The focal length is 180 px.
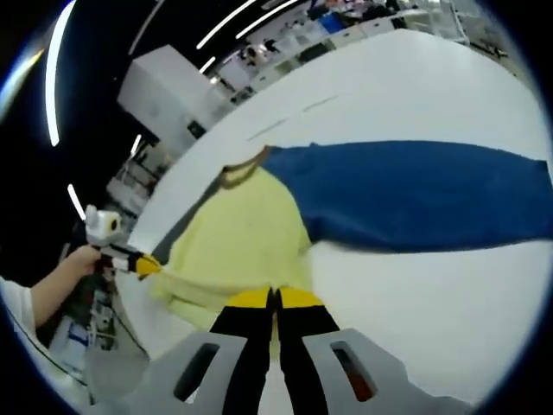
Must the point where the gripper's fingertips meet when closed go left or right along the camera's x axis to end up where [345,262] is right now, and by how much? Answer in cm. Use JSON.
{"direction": "right", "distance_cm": 4.7}

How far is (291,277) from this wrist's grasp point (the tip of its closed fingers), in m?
0.025

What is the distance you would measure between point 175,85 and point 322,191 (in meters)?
3.154

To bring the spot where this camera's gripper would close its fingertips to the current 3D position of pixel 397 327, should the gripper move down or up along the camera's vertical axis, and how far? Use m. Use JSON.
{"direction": "down", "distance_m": 0.025}

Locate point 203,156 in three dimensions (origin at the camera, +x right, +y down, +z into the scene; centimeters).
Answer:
(-31.1, -22.7, 75.2)

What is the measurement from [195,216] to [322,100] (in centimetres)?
36.4

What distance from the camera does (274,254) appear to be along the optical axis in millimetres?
181

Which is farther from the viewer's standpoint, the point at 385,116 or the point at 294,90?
the point at 294,90

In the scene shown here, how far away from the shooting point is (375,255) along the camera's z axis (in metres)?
0.124

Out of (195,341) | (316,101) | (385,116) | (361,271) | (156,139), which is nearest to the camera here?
(195,341)

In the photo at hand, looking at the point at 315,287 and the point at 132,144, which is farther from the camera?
the point at 132,144

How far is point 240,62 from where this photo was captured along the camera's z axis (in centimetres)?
183.0

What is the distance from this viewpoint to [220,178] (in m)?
0.398

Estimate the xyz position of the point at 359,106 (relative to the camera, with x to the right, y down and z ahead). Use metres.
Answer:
(0.139, -0.163, 0.242)

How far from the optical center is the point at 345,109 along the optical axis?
0.262 metres

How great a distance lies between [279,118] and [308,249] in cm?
35.4

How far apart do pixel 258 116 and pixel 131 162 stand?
6.138 m

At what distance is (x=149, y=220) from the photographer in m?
0.924

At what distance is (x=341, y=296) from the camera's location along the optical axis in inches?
4.82

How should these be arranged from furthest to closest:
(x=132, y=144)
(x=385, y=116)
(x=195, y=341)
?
(x=132, y=144)
(x=385, y=116)
(x=195, y=341)

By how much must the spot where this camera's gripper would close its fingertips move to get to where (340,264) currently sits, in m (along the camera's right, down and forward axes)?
(0.043, -0.008, 0.011)

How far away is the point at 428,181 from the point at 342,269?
4.26 inches

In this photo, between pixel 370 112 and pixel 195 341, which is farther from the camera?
pixel 370 112

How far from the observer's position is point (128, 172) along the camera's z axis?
445.2 cm

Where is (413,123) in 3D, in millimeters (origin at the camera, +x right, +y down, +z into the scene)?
(169, -102, 156)

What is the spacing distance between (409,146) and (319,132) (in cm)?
15.2

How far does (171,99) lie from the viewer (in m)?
2.144
